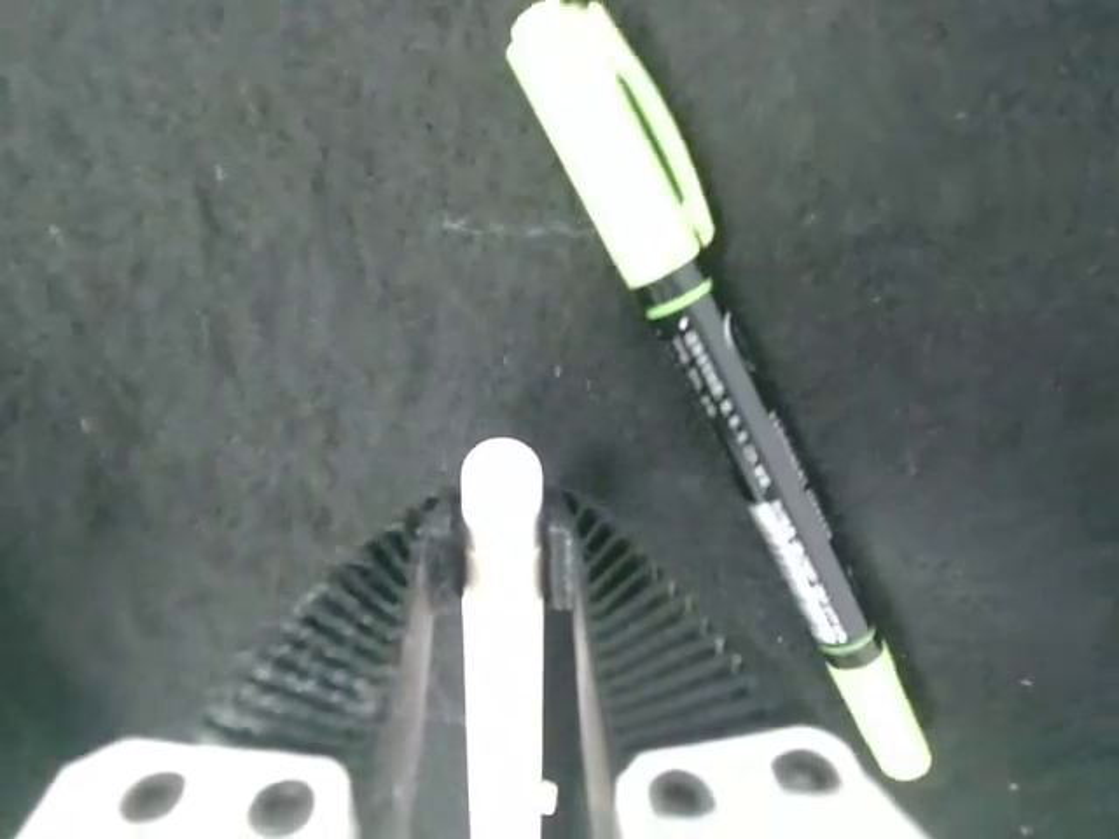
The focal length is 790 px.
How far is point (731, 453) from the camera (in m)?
0.12
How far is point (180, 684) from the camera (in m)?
0.15
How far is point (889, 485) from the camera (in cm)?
13.2
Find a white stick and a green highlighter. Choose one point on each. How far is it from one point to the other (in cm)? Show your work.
White stick: pixel (502, 476), depth ≈ 11.5 cm
Green highlighter: pixel (604, 114), depth ≈ 11.1 cm
Offset in the image plane ≈ 5.3 cm
Depth offset = 11.5 - 11.1 = 0.4 cm
Straight-line distance = √(offset in the image plane² + depth offset²) = √(5.3² + 0.4²) = 5.3 cm
